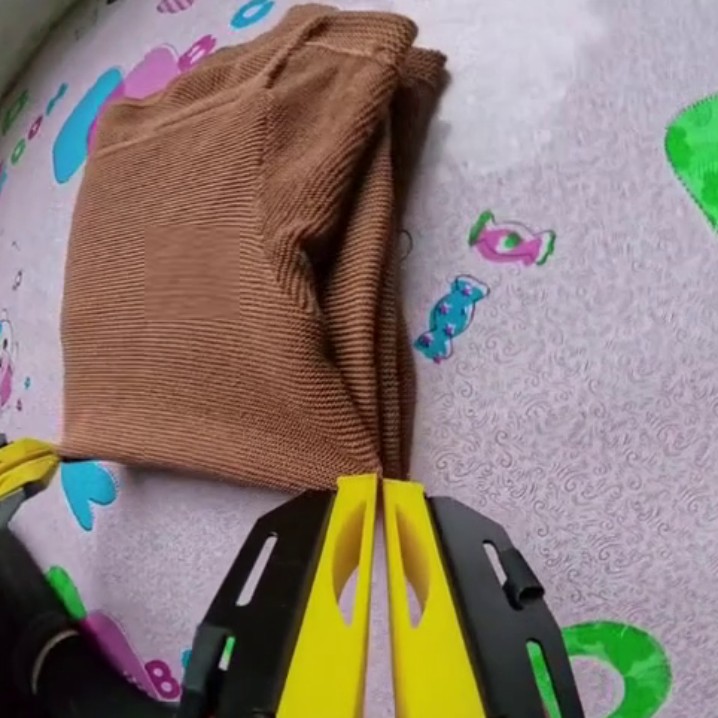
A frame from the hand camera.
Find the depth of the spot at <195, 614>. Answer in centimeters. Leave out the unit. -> 23.8
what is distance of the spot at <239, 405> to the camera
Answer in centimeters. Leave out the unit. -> 19.8
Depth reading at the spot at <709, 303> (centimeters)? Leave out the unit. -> 15.0
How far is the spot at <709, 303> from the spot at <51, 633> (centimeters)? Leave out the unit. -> 52.7
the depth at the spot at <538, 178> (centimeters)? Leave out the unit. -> 18.8
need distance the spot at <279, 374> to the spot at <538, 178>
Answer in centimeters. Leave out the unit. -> 15.4
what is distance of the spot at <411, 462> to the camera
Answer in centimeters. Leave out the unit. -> 19.3
